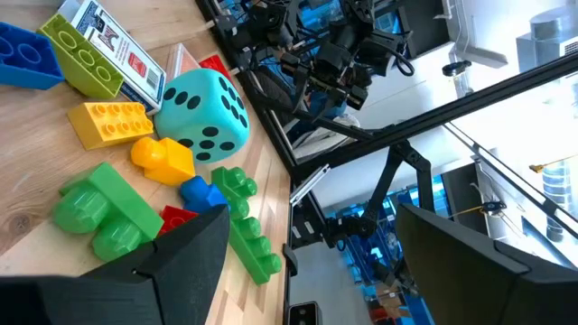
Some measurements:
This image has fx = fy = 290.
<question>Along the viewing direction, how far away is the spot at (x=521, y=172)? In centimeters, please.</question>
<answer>around 300.4 centimeters</answer>
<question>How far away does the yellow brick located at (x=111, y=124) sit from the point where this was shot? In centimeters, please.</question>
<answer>around 23.0 centimeters</answer>
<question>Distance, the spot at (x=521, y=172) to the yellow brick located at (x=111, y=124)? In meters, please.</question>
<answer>around 3.763 meters</answer>
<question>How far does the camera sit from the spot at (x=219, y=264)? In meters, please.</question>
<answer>around 0.092 meters</answer>
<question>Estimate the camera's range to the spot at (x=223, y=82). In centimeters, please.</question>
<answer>around 33.1 centimeters</answer>
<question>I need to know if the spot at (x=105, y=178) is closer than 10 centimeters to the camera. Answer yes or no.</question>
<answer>no</answer>
